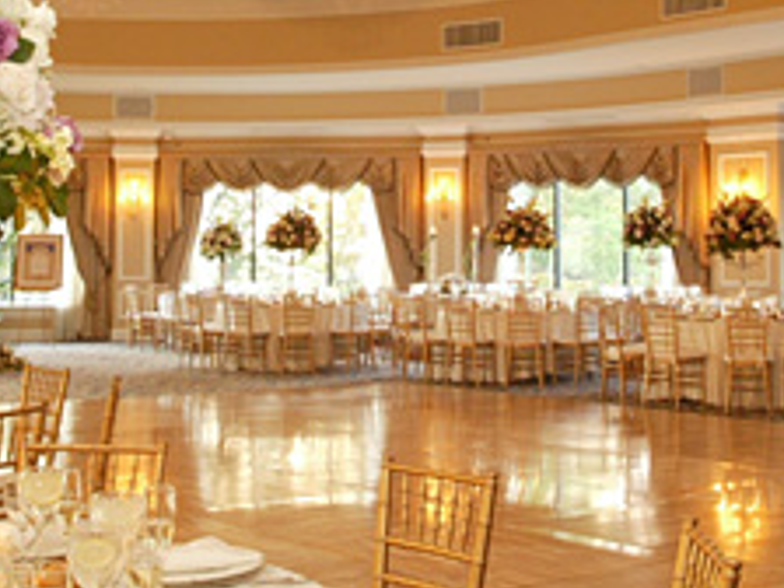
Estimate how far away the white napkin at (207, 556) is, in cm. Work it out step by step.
Opposite edges: (165, 557), (263, 555)
True span ≈ 20.3 cm
Apparent span = sqrt((263 - 165)^2 + (557 - 555)^2) = 98 px
Focal length ≈ 1400 px
Distance = focal length * true span / apparent span = 1400 * 20.3 / 98 = 290.0 cm
